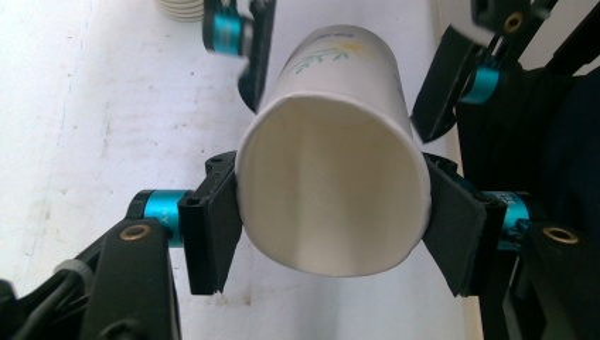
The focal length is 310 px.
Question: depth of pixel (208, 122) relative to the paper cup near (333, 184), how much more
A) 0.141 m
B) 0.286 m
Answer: A) 0.141 m

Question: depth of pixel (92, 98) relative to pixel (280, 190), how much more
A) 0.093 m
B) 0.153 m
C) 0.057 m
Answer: B) 0.153 m

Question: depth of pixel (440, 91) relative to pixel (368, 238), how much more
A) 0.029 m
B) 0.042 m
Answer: A) 0.029 m

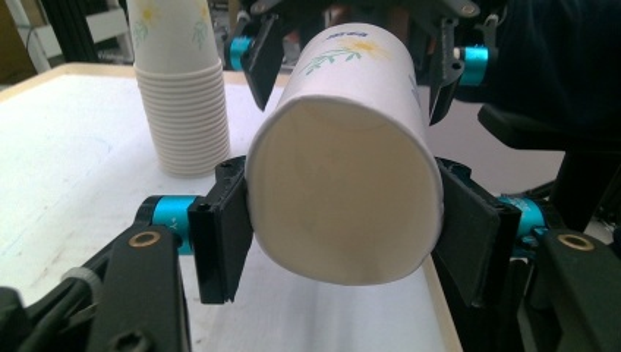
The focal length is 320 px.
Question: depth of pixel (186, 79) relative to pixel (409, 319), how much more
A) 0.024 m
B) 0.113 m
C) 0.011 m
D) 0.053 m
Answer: D) 0.053 m

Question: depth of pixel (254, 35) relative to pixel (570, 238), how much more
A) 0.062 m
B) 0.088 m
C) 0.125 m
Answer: B) 0.088 m

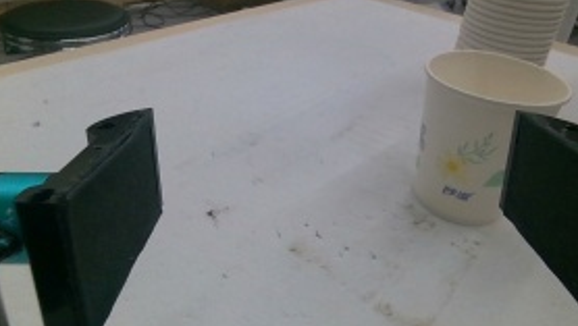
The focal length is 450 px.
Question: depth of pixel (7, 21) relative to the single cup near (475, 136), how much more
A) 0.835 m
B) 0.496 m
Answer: A) 0.835 m

